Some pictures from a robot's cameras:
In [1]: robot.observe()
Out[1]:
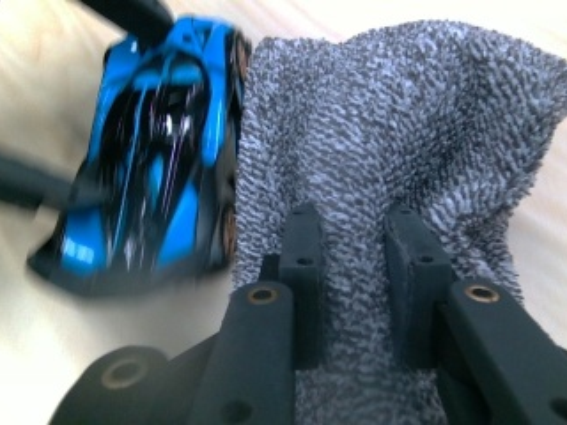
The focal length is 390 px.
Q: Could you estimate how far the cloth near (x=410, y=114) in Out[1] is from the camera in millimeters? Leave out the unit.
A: 82
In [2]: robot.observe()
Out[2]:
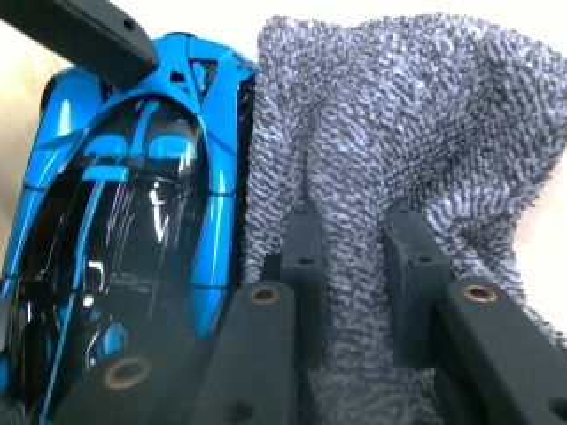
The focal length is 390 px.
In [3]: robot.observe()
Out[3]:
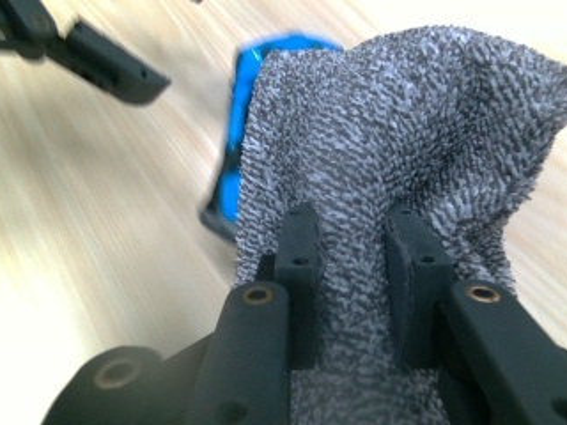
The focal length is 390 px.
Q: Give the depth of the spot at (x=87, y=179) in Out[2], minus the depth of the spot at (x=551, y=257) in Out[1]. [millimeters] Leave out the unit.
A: -41
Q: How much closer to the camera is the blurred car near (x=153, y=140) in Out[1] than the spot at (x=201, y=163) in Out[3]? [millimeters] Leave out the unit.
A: 78
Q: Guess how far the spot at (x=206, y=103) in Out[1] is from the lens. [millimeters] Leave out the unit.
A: 167
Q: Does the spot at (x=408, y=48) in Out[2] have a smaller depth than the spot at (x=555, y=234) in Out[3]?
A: Yes
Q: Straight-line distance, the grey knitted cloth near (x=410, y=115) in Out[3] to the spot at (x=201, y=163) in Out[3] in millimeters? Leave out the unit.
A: 161
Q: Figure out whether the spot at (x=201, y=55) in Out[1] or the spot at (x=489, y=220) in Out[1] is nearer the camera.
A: spot at (x=489, y=220) in Out[1]
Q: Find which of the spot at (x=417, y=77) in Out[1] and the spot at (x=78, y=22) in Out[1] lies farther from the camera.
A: spot at (x=78, y=22) in Out[1]
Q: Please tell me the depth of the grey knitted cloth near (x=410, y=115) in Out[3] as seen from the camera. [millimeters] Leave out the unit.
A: 93
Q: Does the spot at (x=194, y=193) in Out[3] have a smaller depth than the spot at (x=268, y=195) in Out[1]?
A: No
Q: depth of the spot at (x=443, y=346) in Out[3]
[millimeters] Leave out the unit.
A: 66
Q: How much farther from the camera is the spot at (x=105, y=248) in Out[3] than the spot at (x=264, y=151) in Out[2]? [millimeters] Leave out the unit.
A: 128
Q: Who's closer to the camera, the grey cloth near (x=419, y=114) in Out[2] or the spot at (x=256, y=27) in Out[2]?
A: grey cloth near (x=419, y=114) in Out[2]
